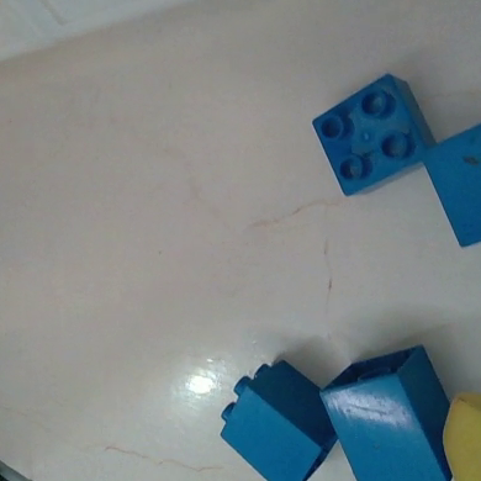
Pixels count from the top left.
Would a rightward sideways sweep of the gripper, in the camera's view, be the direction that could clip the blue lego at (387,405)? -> yes
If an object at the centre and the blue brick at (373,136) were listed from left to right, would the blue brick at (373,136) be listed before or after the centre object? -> after
